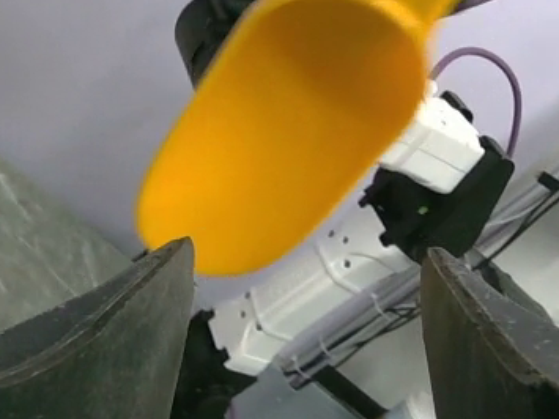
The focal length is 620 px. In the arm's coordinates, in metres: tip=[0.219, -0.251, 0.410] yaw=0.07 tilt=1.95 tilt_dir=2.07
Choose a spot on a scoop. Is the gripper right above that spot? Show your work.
Scoop: at (312, 85)
Going straight down, the gripper lands: below the picture
Offset right in the picture ~ -0.025 m
Offset up in the picture ~ 0.044 m
Picture right, in the arm's axes = (cos(yaw), sin(yaw)) = (cos(0.07), sin(0.07)) = (0.998, 0.070)
Picture up, in the arm's axes = (-sin(yaw), cos(yaw)) = (-0.070, 0.998)
Move = offset right * picture right + offset up * picture up = -0.025 * (0.998, 0.070) + 0.044 * (-0.070, 0.998) = (-0.028, 0.042) m
Target = tip + move = (0.219, -0.251) + (-0.028, 0.042) = (0.191, -0.209) m
Length of the move = sqrt((-0.028)**2 + 0.042**2) = 0.050 m
Lined up (within 0.02 m)? 0.050 >= 0.02, so no
